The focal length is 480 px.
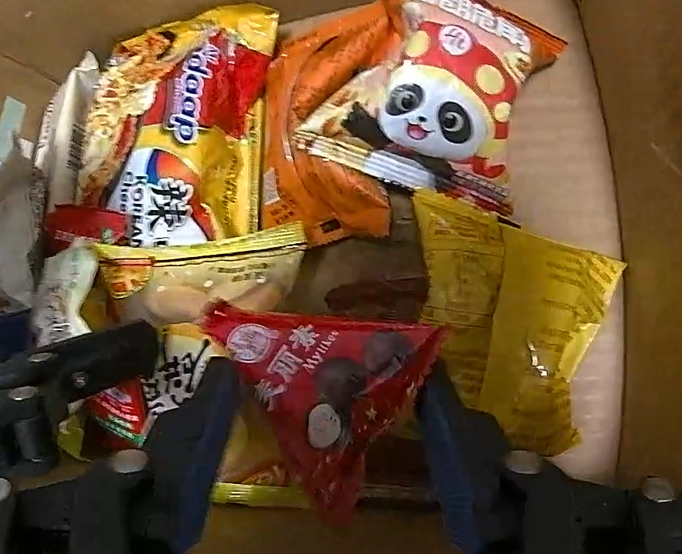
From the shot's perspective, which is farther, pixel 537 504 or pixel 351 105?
pixel 351 105

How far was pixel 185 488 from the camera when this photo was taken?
0.234ft

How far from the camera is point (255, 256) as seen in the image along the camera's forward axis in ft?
0.55

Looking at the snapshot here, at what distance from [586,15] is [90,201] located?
235 mm

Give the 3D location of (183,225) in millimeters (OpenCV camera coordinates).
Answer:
(-63, -20, 184)

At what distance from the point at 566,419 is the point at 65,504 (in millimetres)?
139

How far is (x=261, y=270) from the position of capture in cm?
16.4

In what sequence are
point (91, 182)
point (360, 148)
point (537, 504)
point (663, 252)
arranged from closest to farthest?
point (537, 504), point (663, 252), point (360, 148), point (91, 182)

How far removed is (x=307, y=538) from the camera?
14.1 centimetres

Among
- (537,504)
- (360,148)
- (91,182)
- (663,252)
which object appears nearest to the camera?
(537,504)

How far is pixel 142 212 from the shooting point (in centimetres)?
18.5

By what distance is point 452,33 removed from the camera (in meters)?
0.13

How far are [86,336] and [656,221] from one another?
17.5 cm

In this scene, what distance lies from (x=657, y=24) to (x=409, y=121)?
0.276ft

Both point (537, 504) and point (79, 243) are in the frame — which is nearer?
point (537, 504)

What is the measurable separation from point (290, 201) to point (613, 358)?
5.35 inches

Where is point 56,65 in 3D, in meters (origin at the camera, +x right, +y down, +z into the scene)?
(-0.172, -0.125, 0.229)

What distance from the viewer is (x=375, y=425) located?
0.11 m

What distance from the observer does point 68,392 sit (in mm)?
103

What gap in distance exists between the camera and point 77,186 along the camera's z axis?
0.21m

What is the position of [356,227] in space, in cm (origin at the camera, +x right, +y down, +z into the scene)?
(0.6, -1.8, 16.9)

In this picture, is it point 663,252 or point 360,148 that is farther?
point 360,148

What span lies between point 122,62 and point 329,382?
0.20m
